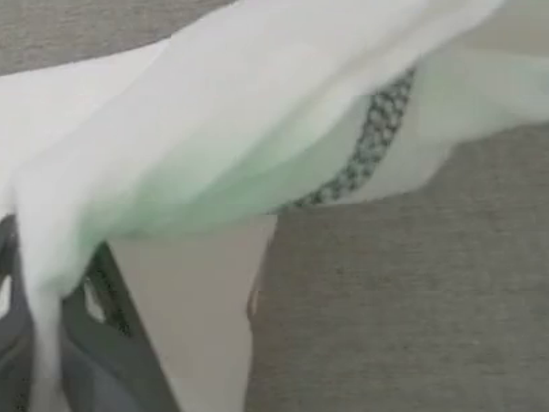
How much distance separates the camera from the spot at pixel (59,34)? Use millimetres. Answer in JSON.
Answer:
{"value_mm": 216}
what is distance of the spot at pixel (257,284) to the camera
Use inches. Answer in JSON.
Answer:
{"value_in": 7.2}
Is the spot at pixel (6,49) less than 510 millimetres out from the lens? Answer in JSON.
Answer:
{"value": true}
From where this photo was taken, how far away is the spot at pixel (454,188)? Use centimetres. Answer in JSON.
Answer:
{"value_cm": 20.2}
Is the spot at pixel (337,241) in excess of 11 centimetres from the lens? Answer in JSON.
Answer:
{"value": true}
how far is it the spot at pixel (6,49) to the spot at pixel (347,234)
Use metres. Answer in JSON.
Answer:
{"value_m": 0.123}
